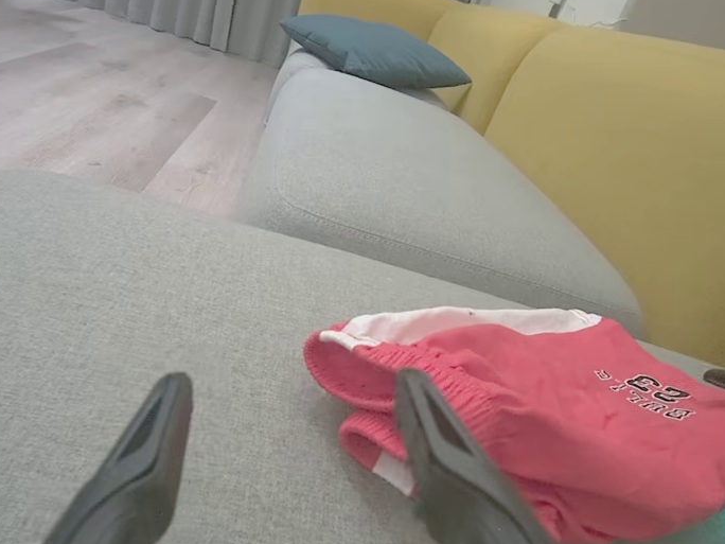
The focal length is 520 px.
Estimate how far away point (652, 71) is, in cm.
89.2
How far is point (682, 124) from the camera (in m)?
0.77
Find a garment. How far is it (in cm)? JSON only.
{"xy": [584, 389], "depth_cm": 29.6}
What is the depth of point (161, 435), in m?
0.09
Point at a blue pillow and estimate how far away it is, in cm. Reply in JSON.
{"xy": [377, 52], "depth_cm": 152.6}
